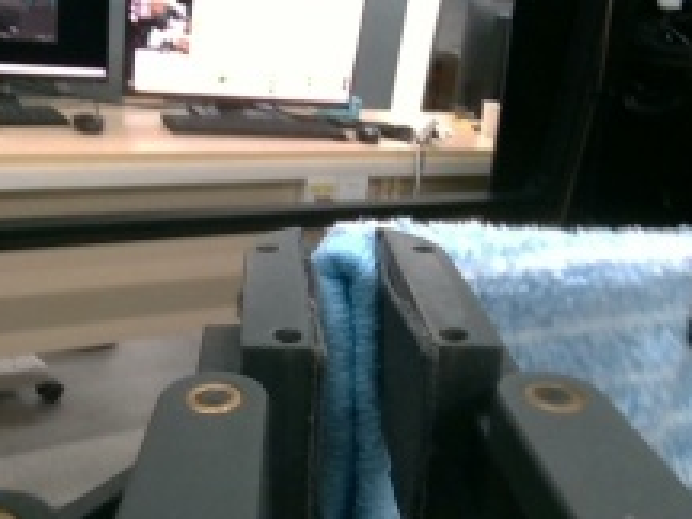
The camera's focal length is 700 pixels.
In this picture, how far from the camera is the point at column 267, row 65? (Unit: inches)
67.8 inches

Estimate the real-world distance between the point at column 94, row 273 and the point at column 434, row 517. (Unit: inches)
53.9 inches

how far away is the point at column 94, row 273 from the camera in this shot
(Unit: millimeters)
1348 millimeters

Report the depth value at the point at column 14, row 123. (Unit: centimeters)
133.6 centimeters

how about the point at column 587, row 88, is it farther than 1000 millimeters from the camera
yes

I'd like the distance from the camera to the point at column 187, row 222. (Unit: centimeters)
104.9 centimeters

